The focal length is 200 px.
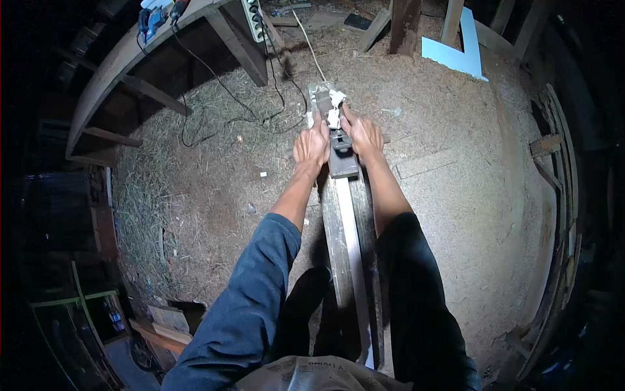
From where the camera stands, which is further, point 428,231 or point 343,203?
point 428,231

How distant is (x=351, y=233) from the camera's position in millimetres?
512

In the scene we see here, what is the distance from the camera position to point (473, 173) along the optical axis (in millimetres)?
987

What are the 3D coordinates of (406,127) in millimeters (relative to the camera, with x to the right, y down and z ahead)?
(527, -410, 1059)

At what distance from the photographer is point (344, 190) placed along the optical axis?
1.692ft

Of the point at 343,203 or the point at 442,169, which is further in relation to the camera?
the point at 442,169

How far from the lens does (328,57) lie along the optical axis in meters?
1.133

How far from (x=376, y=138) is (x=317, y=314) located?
1161 millimetres

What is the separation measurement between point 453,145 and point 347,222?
1.002 meters

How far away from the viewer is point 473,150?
3.257 feet

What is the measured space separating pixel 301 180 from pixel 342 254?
0.304 m

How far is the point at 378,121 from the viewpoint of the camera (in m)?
1.072

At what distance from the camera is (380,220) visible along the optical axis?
0.339 metres

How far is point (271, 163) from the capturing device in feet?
3.755

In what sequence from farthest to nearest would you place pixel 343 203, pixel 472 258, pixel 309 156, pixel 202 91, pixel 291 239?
pixel 202 91 > pixel 472 258 > pixel 343 203 > pixel 309 156 > pixel 291 239

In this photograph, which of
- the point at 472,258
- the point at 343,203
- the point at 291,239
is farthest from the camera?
the point at 472,258

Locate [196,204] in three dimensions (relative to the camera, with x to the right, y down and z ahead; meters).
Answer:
(-0.822, 0.052, 1.183)

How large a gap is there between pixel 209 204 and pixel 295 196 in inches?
40.95

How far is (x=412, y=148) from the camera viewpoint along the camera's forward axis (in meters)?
1.052

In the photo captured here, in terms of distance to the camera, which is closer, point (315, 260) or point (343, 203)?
point (343, 203)

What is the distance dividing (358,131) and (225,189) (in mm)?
1007

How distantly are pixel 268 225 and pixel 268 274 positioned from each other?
3.33 inches

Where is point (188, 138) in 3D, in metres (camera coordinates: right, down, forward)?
(-0.929, -0.419, 1.188)
